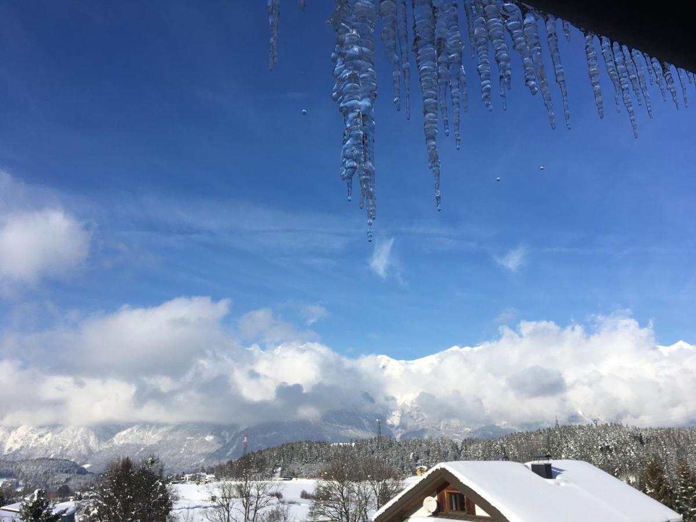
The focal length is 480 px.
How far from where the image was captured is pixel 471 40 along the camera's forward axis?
2182 millimetres

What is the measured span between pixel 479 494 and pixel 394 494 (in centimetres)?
3631

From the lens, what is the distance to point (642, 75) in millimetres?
2590

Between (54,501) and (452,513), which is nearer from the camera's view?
(452,513)

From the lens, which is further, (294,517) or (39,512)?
(294,517)

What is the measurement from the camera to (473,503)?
17.1 m

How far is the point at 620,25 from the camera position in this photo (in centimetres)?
126

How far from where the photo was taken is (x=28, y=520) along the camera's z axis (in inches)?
1121

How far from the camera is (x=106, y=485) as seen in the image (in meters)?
37.5

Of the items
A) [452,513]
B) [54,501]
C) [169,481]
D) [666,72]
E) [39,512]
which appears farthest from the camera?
[169,481]

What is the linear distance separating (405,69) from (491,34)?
1.37 ft

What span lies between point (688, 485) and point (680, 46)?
49.0 m

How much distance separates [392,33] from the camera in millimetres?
2100

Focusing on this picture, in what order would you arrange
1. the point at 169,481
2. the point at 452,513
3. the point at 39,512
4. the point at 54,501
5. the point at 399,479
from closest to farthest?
the point at 452,513
the point at 39,512
the point at 54,501
the point at 169,481
the point at 399,479

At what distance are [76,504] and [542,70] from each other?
229 ft

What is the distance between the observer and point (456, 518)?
56.5 ft

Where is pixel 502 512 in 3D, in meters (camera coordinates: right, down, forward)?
(4.74, 7.70, 14.79)

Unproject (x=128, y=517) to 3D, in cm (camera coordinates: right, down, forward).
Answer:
(-1637, 1914, 3600)

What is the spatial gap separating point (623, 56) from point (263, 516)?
63.2m

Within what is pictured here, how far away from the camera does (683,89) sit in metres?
2.42

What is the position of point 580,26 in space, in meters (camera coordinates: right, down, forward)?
(0.63, -0.63, 1.30)

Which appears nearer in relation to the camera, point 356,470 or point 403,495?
point 403,495

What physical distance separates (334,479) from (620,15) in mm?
50673
